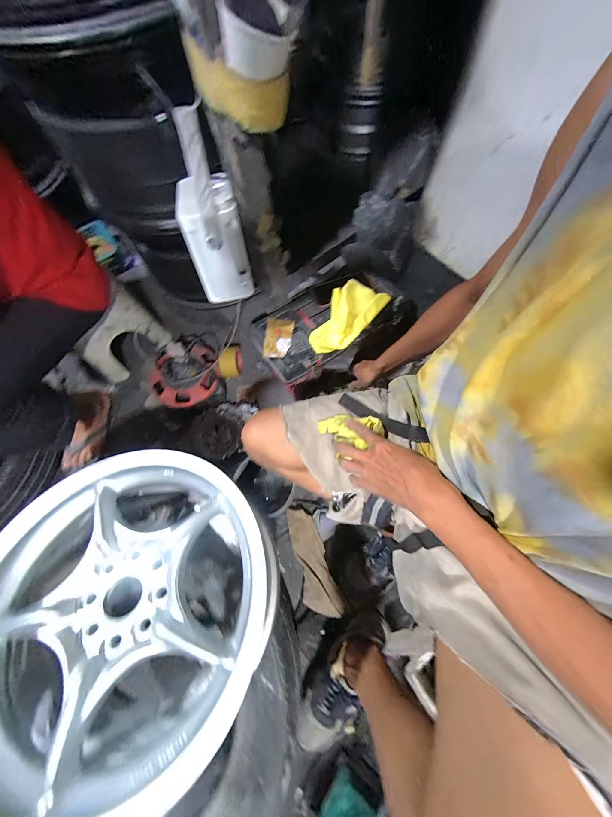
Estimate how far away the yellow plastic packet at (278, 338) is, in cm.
66.8
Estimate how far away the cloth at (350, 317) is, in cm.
67.0
